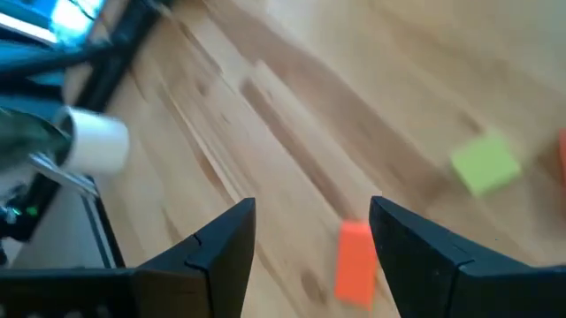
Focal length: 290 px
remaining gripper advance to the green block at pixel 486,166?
~7.3 cm
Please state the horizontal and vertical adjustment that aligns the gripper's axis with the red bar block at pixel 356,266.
4.5 cm right, 10.8 cm down
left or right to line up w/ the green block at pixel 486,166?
Right
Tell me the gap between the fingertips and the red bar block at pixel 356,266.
~14.9 cm
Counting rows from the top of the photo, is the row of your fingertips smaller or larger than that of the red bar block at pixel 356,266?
Smaller
